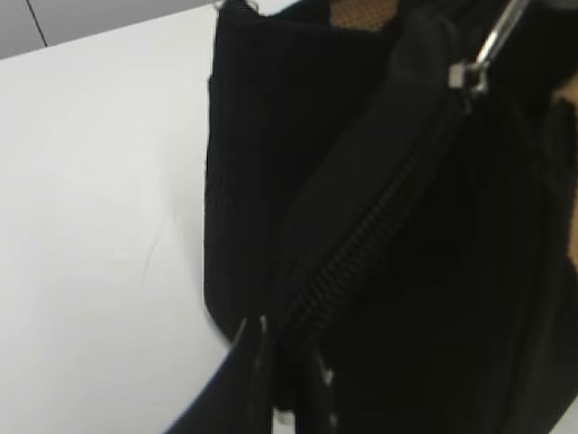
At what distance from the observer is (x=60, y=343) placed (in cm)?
30.7

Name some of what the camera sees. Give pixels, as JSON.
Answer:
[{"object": "zip track", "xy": [377, 240]}]

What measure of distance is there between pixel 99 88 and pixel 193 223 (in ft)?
0.539

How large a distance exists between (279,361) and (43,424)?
23.2 centimetres

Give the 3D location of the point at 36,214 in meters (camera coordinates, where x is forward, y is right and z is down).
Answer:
(0.364, -0.166, -0.002)

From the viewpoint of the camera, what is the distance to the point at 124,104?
42.6 centimetres

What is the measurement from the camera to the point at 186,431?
76 mm

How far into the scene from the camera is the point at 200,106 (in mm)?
419

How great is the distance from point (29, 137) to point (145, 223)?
13.0cm

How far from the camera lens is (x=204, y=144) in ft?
1.292

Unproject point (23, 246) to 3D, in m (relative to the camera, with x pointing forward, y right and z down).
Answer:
(0.348, -0.168, 0.019)

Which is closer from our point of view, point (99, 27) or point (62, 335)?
point (62, 335)

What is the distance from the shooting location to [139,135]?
404mm

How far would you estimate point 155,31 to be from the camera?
1.586ft

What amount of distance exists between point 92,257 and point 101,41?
0.750 ft

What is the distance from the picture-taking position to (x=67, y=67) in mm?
459

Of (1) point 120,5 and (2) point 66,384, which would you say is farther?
(1) point 120,5

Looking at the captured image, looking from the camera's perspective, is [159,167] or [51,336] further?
[159,167]
